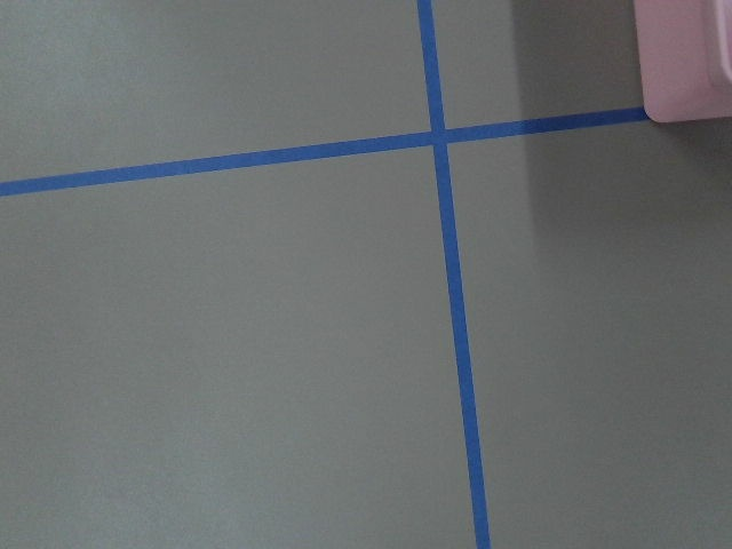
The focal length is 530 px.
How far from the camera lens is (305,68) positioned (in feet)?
1.243

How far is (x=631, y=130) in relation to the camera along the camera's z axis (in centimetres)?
37.2

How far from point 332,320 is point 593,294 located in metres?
0.185

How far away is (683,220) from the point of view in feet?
1.219

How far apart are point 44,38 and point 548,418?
0.456 metres

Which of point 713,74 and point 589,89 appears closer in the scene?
point 713,74

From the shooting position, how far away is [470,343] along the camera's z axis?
0.379 metres

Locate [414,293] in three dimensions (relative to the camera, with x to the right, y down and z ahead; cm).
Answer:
(3.4, 1.1, 38.0)

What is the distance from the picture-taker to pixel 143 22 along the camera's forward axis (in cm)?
38.2

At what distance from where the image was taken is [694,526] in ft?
1.234

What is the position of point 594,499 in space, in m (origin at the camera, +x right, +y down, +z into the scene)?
(0.162, 0.158, 0.378)

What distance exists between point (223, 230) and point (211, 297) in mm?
50

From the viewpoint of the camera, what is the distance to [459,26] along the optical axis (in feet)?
1.228

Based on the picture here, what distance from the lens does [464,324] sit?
379 millimetres

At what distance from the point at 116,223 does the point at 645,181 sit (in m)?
0.378

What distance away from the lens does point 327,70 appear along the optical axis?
378mm

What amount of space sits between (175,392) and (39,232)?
0.505 ft

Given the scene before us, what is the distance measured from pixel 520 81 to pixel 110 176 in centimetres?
30.1

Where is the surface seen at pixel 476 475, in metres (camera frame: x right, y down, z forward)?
(0.079, 0.141, 0.381)

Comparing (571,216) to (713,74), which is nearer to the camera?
(713,74)

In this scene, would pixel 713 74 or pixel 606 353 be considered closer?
pixel 713 74
